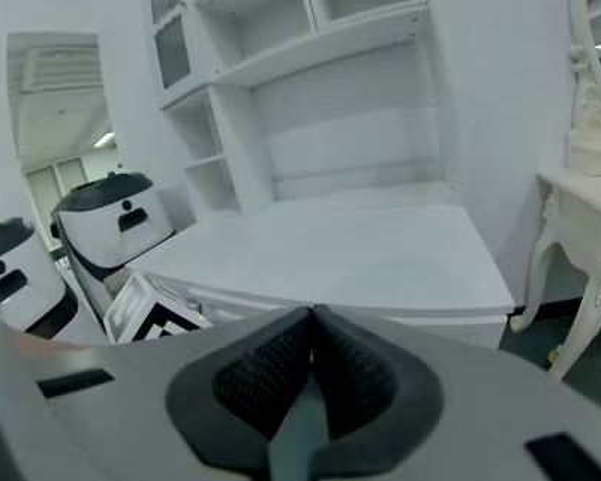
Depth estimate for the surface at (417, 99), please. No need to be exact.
25 inches
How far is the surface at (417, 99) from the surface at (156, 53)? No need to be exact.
42 inches
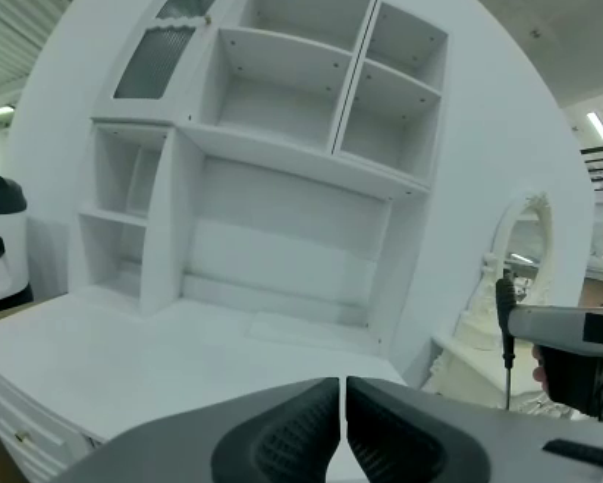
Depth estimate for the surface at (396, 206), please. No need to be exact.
30 inches
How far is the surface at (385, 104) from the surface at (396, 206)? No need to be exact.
15 inches
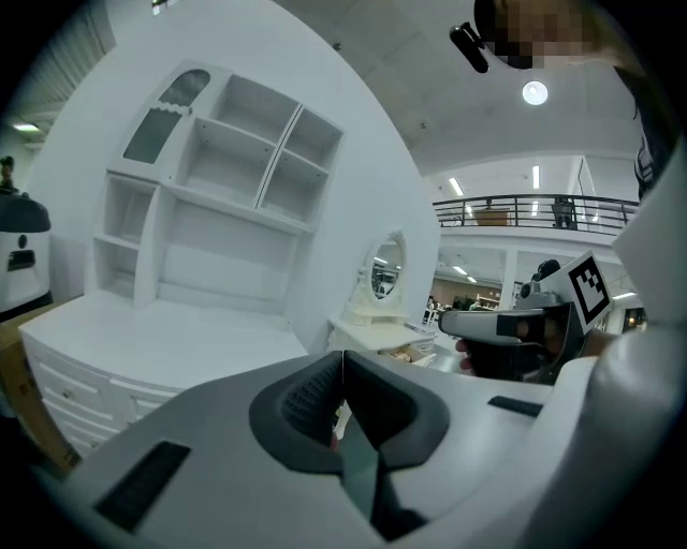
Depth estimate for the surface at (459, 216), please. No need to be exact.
158 inches
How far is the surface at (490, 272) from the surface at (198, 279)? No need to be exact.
307 inches
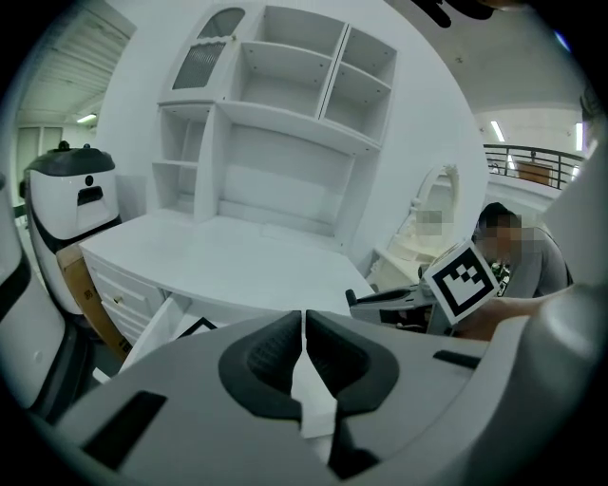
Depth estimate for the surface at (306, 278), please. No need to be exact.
17 inches
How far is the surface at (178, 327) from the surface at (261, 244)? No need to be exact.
16 inches
